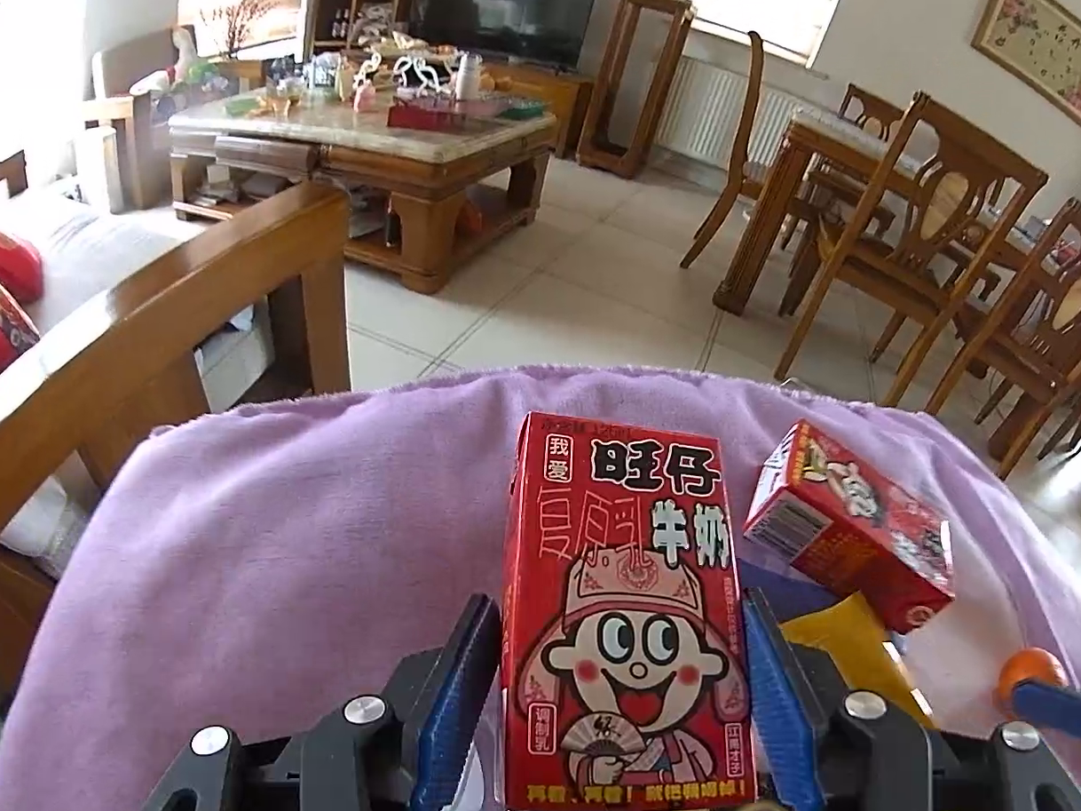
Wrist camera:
Prompt: Width of the red milk carton near (620, 647) please. Give it in m.
Response: It measures about 0.049 m.

Prompt: For this image, determine the depth of the purple cloth near (256, 571). Give it in m.
Response: The camera is 0.149 m from the purple cloth near (256, 571).

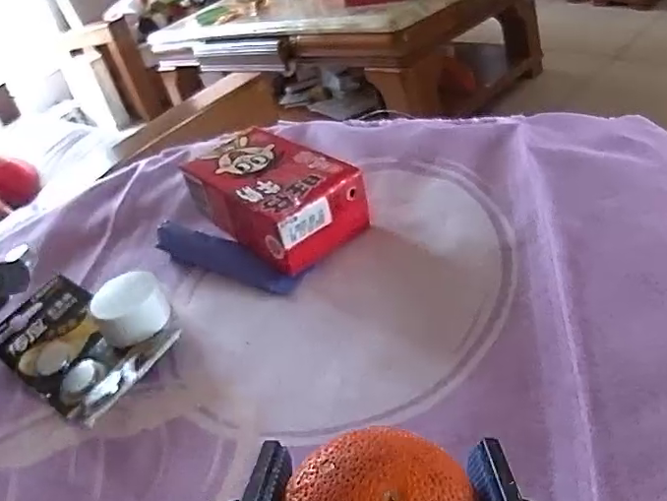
Prompt: Width of the red carton near (281, 197) please. Give it in m.
Response: It measures about 0.055 m.

Prompt: For this image, determine the depth of the red carton near (281, 197). Give it in m.
Response: The camera is 0.256 m from the red carton near (281, 197).

